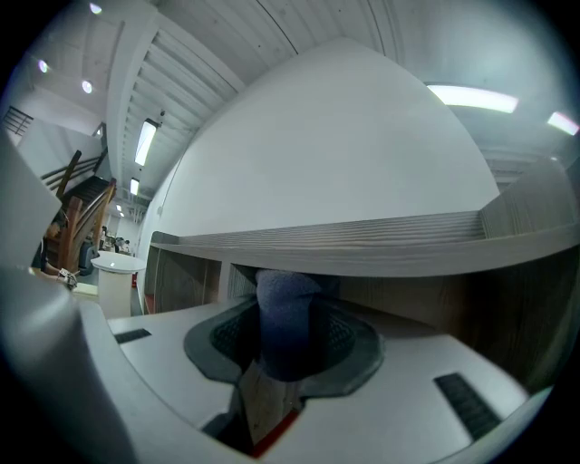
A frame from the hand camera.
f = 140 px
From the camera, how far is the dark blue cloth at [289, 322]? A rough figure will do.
8cm

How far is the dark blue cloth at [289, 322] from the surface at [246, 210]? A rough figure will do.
29cm

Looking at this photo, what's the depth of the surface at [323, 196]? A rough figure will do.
23cm

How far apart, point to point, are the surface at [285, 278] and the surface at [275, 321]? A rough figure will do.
3cm

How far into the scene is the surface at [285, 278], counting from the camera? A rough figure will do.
8cm

